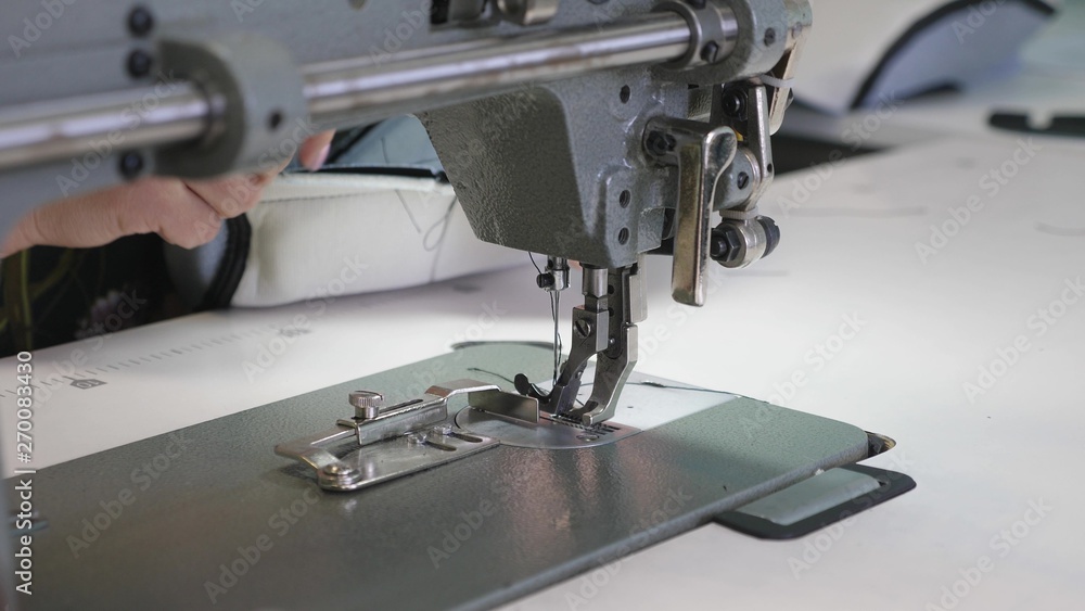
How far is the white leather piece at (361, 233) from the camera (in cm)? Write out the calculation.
Opposite edges: (232, 298), (528, 257)
Actual size ≈ 13.5 cm
Size in pixels = sqrt((528 - 232)^2 + (298 - 257)^2) = 299 px
Focal length ≈ 2450 px
Depth = focal length * actual size / size in pixels = 2450 * 13.5 / 299 = 110.6 cm
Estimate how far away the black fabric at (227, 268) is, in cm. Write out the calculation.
Opposite edges: (247, 215), (214, 310)
Actual size ≈ 4.5 cm
Size in pixels = sqrt((247 - 214)^2 + (310 - 215)^2) = 101 px
Depth = focal length * actual size / size in pixels = 2450 * 4.5 / 101 = 109.2 cm
